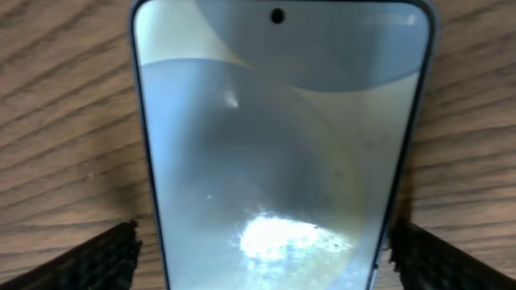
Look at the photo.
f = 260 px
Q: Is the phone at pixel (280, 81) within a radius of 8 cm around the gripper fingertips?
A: yes
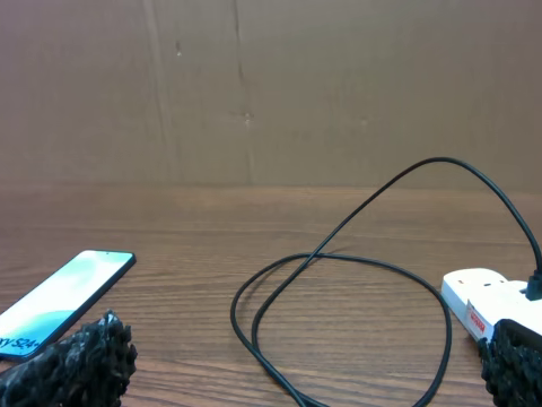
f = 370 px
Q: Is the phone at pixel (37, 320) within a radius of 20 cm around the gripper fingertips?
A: no
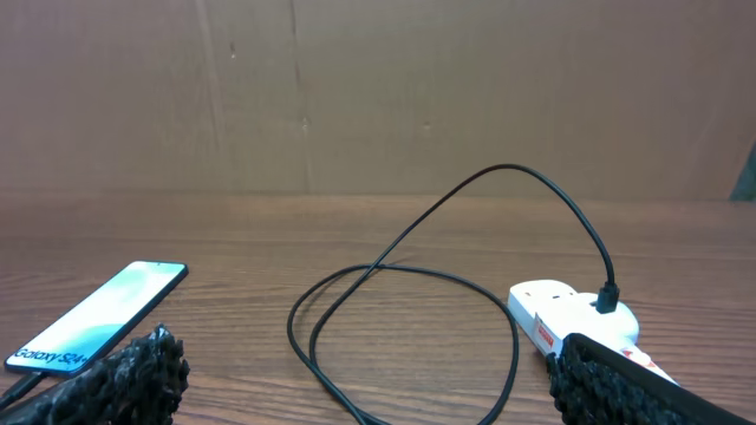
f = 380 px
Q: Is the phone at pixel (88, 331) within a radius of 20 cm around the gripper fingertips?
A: no
